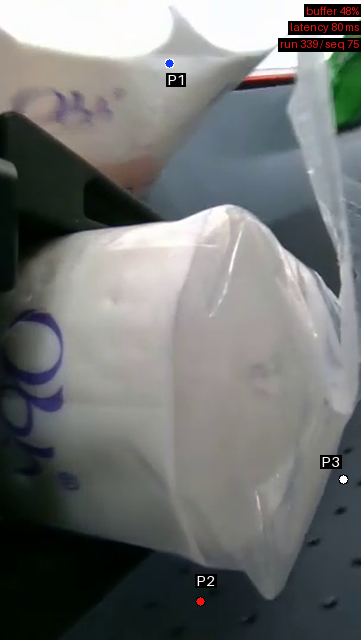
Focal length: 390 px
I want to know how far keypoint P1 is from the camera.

Around 6 inches.

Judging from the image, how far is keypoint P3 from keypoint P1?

Around 10 inches.

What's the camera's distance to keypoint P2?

Around 8 inches.

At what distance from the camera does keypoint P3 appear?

Around 10 inches.

